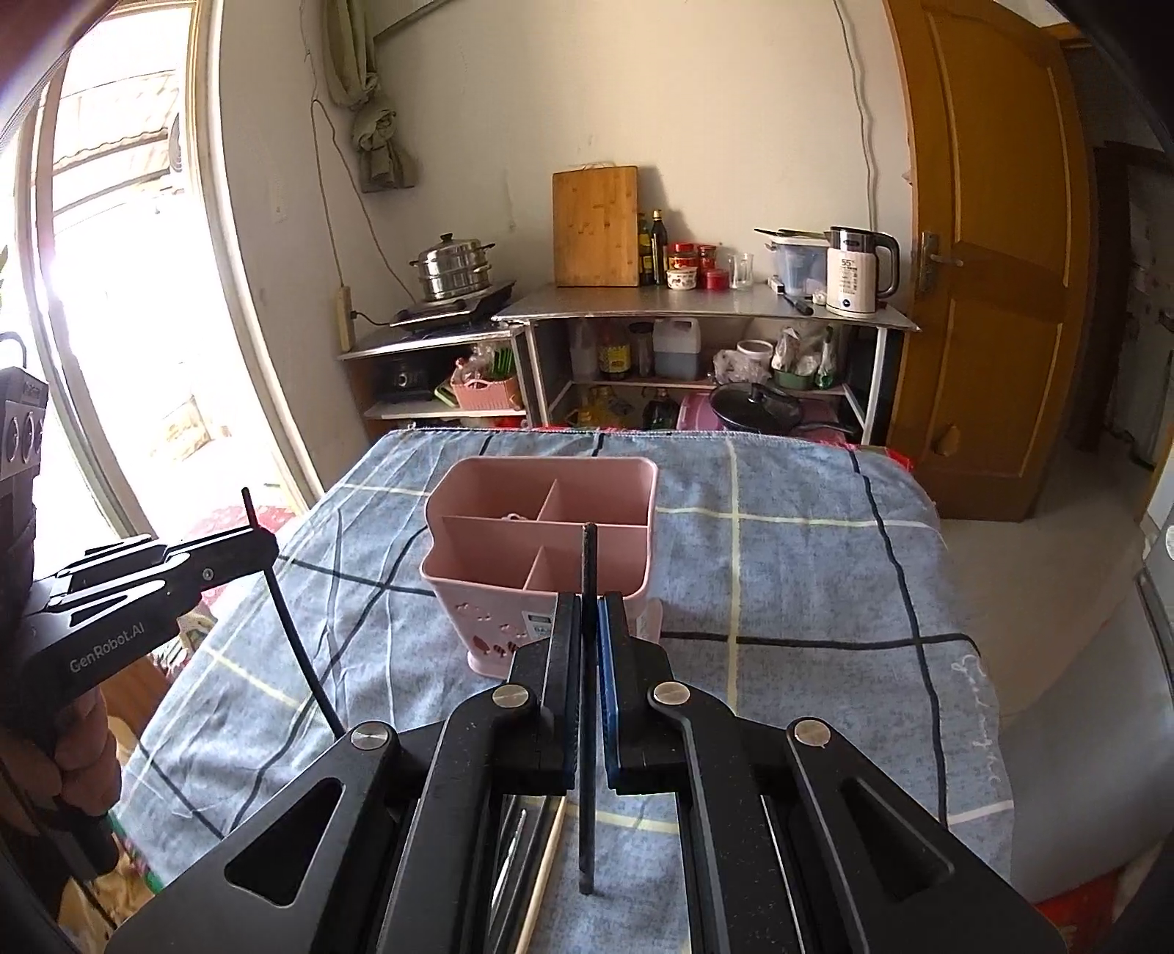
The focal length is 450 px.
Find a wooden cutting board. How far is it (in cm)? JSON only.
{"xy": [596, 243], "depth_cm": 139.0}
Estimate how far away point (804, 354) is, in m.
1.347
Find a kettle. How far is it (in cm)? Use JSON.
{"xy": [853, 293], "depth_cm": 92.4}
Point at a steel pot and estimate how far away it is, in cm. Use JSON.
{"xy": [450, 269], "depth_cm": 130.4}
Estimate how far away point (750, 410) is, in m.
1.248
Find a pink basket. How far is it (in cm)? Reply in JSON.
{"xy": [491, 594], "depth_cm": 26.7}
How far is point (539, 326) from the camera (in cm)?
130.6
